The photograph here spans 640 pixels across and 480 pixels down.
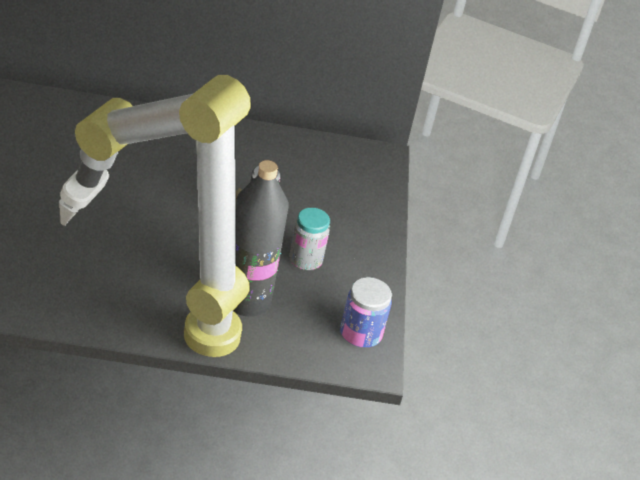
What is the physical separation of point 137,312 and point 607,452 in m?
1.511

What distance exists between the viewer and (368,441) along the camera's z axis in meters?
3.060

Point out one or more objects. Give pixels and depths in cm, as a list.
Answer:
- bottle (259, 237): 205.7 cm

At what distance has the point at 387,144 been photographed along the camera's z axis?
261.5cm

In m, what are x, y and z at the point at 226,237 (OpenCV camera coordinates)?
(-0.149, -0.004, 1.959)

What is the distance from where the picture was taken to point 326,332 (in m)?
2.187

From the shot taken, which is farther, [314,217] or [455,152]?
[455,152]

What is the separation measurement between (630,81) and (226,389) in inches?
83.84

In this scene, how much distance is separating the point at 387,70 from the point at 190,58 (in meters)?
0.426

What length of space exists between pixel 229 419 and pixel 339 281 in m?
0.881

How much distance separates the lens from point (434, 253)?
3.609 m

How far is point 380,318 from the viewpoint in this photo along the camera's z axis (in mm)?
2125

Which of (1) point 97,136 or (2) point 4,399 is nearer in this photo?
(1) point 97,136

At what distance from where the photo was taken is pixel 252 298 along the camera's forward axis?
215.6 cm

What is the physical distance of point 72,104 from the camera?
2.553 m

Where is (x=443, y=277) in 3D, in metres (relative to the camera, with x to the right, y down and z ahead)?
(0.355, 0.108, 3.539)

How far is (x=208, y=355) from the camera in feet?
6.881

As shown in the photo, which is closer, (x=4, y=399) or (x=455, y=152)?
(x=4, y=399)
